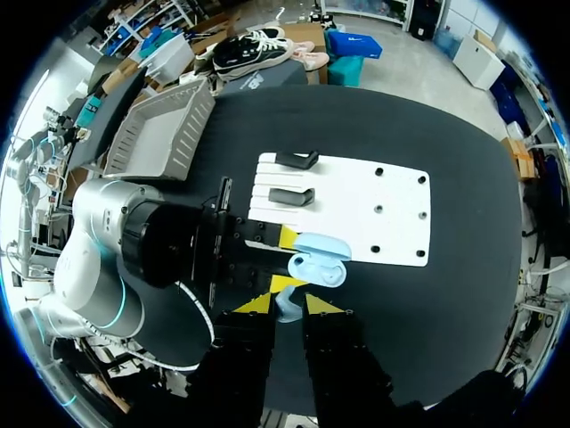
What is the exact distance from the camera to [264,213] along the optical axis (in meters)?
0.29

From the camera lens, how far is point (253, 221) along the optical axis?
16.8 cm

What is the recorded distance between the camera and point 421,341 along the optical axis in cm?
22.7

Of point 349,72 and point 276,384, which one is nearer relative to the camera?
point 276,384

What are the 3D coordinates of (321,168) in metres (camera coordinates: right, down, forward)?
(0.052, -0.087, 0.286)

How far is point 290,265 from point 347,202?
0.526ft

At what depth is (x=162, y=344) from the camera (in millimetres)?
316

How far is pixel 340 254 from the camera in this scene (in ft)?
0.46

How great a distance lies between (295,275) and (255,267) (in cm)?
3.8

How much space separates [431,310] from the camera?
23.2 cm

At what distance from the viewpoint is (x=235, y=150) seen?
1.083ft

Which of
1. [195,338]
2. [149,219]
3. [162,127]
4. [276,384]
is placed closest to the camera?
[149,219]

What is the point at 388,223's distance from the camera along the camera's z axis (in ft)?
0.85

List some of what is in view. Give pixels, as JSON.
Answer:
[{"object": "pale blue earbud", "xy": [287, 310]}]

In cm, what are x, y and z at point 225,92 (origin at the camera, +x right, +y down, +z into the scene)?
(-22.2, -46.2, 51.5)

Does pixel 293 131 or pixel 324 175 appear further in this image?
pixel 293 131

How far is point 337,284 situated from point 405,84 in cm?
180.5

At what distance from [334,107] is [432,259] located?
32.9 centimetres
